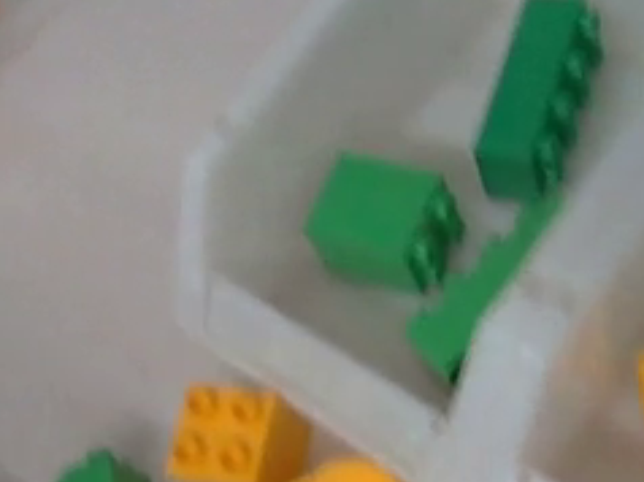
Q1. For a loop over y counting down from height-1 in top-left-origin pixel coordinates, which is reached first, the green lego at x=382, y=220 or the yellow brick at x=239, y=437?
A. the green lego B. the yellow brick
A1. B

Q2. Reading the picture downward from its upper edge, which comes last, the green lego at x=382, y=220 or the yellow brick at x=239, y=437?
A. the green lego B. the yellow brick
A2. B

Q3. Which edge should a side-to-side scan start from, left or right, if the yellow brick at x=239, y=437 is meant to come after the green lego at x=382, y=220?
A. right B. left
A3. A

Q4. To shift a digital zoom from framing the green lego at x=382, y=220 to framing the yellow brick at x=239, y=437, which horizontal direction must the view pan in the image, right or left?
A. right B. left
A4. B

